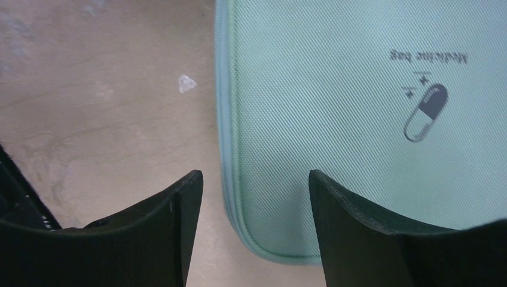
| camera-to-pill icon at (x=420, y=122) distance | 16 centimetres |
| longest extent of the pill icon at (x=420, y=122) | 4 centimetres |
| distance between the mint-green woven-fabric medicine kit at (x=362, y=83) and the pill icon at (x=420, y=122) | 5 centimetres |
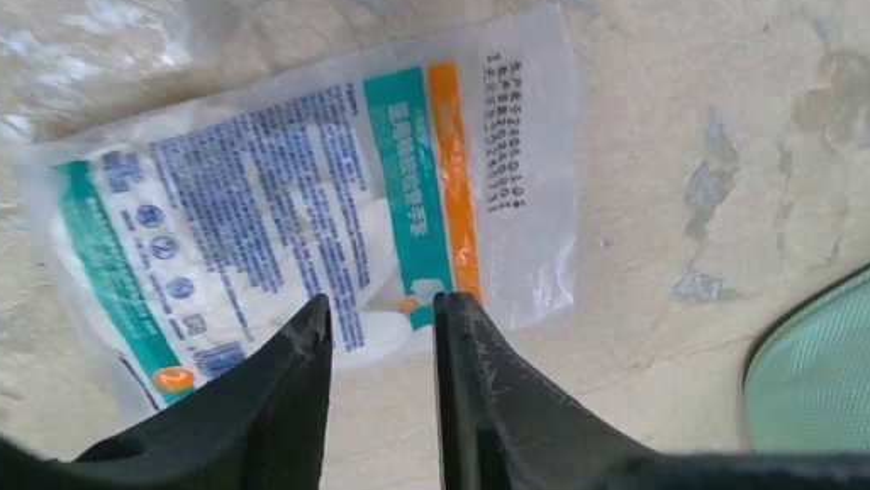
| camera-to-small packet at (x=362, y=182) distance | 18 centimetres |
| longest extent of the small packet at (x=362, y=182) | 13 centimetres |
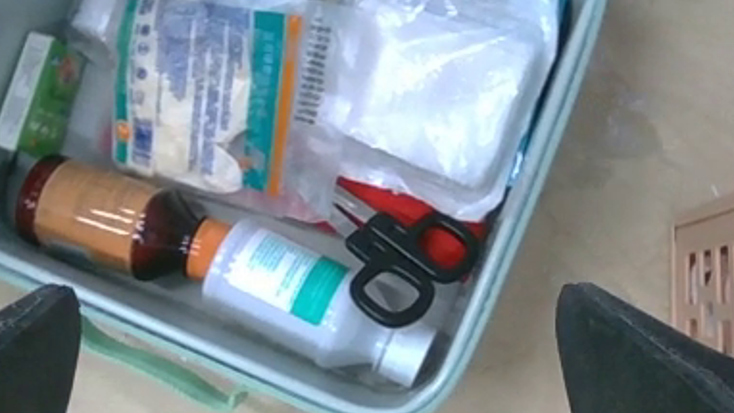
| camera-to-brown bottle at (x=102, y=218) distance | 37 centimetres |
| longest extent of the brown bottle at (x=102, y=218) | 10 centimetres |
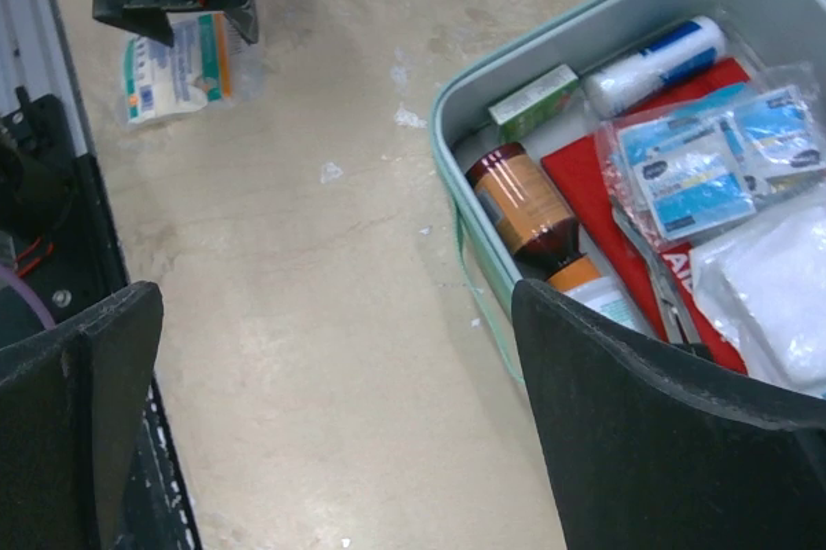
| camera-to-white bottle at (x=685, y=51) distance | 37 centimetres |
